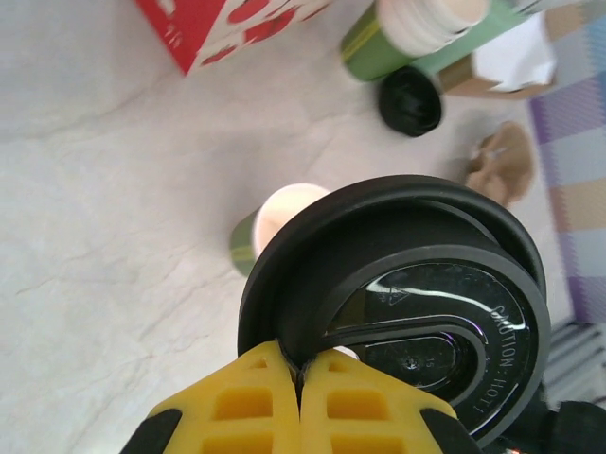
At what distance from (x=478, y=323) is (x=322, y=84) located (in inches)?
15.89

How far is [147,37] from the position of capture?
1.161 feet

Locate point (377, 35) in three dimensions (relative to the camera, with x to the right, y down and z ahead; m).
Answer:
(0.083, -0.201, 0.384)

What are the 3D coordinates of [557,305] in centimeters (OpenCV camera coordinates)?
(44.4, 13.3, 62.9)

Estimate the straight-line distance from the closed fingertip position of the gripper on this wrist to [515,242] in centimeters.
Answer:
6.5

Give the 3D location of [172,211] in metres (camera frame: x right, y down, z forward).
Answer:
(-0.117, -0.016, 0.347)

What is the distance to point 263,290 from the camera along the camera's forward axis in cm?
9.1

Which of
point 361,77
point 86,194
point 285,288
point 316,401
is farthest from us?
point 361,77

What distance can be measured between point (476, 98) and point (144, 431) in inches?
25.87

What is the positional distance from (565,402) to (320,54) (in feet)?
1.728

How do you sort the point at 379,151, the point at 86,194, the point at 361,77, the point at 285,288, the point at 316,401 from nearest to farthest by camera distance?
the point at 316,401 < the point at 285,288 < the point at 86,194 < the point at 361,77 < the point at 379,151

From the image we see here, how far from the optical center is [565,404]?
0.455 meters

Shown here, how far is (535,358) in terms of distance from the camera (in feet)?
0.321

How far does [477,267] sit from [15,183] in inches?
13.37

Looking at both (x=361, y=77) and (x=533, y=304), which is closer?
(x=533, y=304)

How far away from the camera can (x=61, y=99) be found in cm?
31.4

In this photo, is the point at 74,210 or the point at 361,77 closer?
the point at 74,210

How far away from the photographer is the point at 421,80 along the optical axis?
0.480 m

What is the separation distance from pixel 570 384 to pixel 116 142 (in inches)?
30.11

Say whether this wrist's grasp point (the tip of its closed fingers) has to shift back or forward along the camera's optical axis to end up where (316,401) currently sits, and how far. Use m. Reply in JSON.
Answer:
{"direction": "back", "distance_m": 0.027}

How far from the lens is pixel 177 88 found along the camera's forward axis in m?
0.362

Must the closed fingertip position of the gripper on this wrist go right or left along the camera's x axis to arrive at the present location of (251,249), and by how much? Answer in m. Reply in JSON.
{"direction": "left", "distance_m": 0.036}

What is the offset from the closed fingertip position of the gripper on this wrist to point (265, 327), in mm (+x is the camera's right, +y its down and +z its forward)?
(-9, -10, 3)

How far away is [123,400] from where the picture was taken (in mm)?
310

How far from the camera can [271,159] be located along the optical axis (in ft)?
1.319

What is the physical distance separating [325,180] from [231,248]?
140 millimetres

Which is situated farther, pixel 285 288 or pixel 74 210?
pixel 74 210
